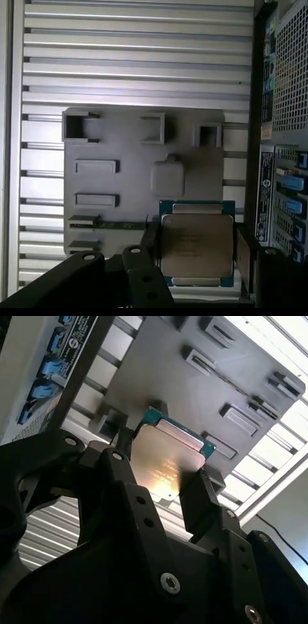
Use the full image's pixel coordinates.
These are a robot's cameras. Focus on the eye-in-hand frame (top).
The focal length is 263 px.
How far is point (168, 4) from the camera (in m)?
0.355
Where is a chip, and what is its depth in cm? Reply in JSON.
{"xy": [197, 244], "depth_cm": 15.5}
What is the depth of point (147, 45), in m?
0.359
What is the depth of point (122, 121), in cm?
35.8
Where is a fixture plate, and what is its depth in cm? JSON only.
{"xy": [130, 156], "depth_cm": 35.9}
